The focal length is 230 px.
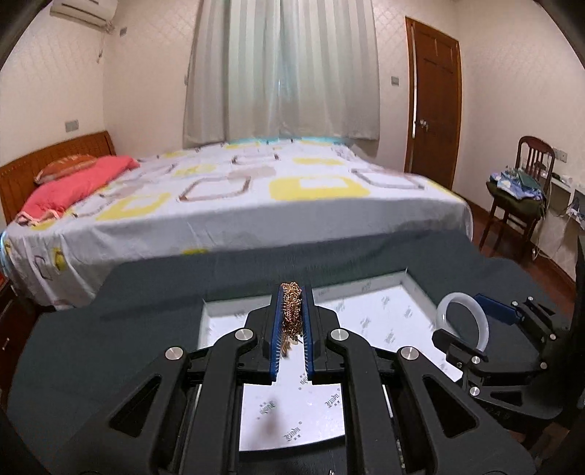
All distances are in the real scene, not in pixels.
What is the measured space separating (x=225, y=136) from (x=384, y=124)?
1.425m

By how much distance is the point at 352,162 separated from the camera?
0.954 meters

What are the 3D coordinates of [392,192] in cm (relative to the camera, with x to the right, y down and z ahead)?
(27.1, -12.0, 56.8)

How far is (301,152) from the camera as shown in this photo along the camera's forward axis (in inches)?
46.57

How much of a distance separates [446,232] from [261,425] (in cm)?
64.5

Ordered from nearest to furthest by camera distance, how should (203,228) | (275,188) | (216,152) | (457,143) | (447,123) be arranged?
(203,228)
(275,188)
(216,152)
(447,123)
(457,143)

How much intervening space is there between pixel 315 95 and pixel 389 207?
4.763 feet

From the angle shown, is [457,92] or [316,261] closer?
[316,261]

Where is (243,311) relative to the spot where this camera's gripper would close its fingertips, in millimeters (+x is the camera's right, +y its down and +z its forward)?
(-73, 76, 181)

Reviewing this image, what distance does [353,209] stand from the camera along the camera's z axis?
20.57 inches

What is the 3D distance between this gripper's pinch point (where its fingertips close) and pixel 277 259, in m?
0.326

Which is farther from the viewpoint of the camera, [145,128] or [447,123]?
[447,123]

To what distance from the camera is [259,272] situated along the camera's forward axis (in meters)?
0.421

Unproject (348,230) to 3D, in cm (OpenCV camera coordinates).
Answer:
(13.4, -1.5, 53.1)

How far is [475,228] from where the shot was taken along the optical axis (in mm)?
1765

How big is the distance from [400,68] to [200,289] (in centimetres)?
237.2

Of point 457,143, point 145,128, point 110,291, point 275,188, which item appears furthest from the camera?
point 457,143

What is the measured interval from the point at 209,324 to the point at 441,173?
2.685m

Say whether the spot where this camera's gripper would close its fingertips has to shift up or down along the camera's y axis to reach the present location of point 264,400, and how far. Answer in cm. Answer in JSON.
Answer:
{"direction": "down", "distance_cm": 14.6}

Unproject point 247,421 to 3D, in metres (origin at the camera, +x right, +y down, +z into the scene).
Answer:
(-0.048, 0.195, 0.174)

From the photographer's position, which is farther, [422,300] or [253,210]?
[253,210]

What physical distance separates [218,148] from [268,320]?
1.634 m

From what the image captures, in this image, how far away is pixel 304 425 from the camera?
0.563 ft

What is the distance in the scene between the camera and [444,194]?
608 mm

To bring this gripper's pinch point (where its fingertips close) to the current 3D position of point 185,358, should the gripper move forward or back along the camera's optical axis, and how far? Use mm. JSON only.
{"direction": "back", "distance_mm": 72}

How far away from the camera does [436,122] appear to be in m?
1.767

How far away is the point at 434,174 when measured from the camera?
6.847 feet
